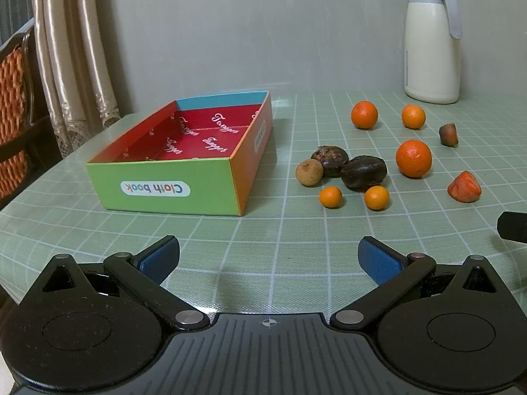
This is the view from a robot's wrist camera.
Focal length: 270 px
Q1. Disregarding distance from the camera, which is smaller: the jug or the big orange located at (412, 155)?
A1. big orange

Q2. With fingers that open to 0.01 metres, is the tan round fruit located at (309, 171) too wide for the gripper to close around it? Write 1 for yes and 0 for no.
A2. 1

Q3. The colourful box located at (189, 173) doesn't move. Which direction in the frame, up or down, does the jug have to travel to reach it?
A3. down

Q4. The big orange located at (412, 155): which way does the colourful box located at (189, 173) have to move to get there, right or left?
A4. right

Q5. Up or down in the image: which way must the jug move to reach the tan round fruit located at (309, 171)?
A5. down

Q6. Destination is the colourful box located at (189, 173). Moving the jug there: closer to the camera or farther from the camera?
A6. closer

